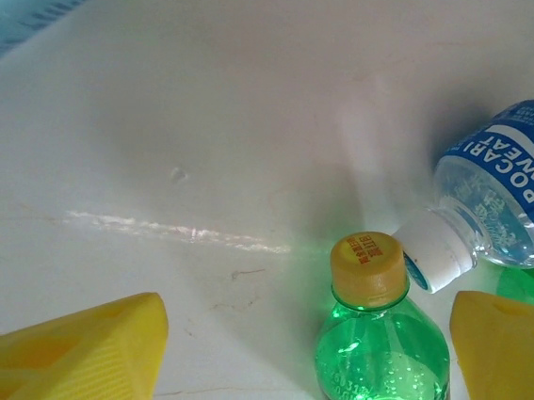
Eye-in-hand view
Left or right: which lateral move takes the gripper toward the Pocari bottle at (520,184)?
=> right
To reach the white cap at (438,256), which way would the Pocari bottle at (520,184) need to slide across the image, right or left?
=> left
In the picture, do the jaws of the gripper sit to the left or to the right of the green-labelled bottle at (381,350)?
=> left
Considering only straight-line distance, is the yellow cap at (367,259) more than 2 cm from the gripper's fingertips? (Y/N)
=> Y
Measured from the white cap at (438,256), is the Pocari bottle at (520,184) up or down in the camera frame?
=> up
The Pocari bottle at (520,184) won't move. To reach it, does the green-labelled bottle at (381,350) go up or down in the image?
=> up
